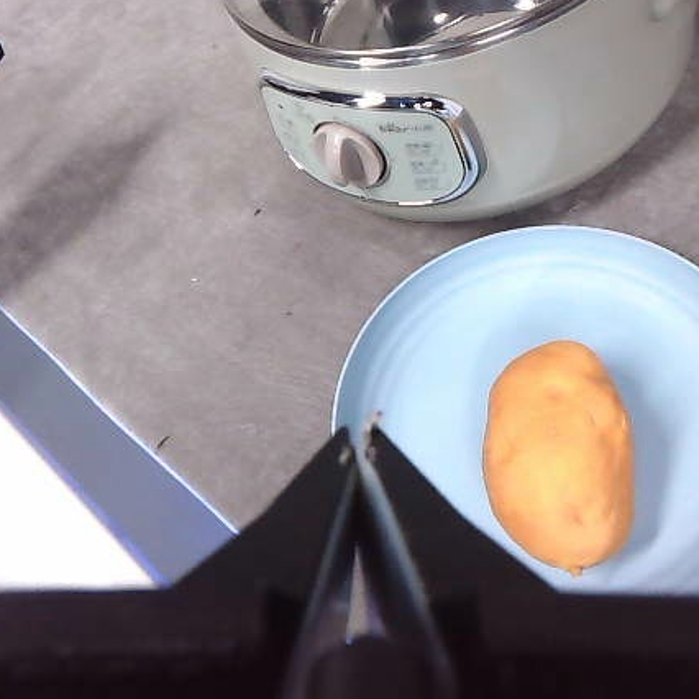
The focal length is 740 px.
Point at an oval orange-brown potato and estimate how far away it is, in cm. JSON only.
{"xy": [560, 452], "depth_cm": 28.9}
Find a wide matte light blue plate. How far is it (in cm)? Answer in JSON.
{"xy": [691, 361], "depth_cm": 34.6}
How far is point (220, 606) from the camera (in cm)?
5.7
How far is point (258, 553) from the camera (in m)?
0.086
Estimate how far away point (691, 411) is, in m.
0.336
